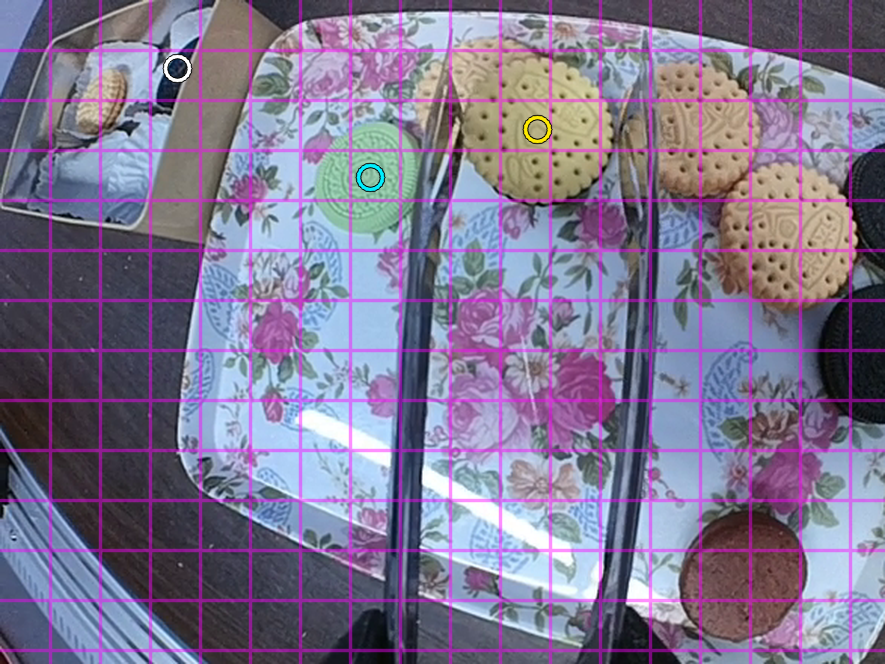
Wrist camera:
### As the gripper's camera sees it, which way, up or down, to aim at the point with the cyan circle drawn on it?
up

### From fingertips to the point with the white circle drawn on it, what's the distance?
~28.4 cm

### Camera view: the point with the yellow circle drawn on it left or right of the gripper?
right

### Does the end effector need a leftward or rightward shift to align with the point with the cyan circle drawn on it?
left

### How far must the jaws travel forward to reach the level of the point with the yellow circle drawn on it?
~10.5 cm

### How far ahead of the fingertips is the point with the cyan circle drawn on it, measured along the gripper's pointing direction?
~12.8 cm

